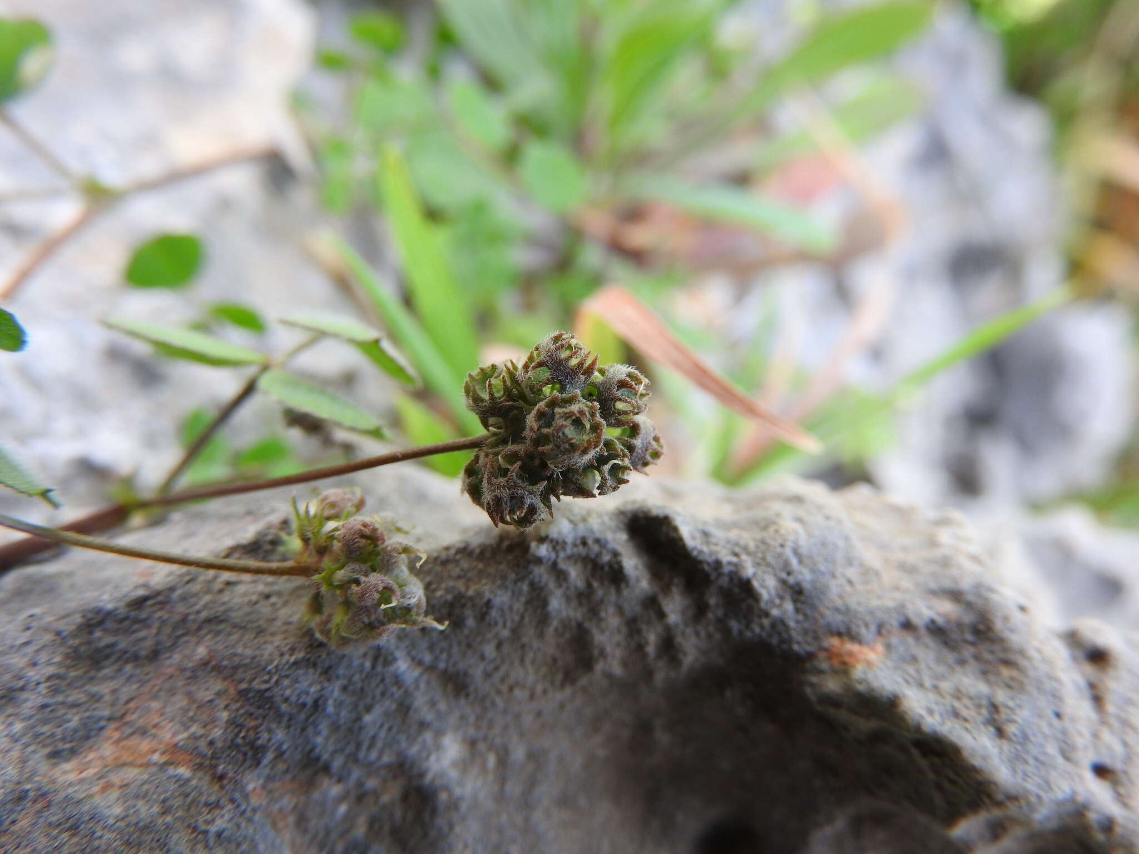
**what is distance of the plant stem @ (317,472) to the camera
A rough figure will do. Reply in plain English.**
43 millimetres from the camera.

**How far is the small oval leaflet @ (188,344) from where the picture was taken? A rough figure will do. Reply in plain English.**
Roughly 46 millimetres.

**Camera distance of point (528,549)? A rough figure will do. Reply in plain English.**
Roughly 45 millimetres from the viewpoint.

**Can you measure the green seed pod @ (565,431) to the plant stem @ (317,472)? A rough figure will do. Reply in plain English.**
Approximately 13 millimetres.

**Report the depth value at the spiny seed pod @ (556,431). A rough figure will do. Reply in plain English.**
Its depth is about 37 millimetres.

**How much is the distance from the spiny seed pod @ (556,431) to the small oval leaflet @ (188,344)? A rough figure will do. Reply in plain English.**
Around 21 millimetres, point to point.

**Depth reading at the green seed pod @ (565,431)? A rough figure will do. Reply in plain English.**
Estimated at 37 millimetres.

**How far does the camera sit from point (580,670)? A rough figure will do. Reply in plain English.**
About 47 millimetres.

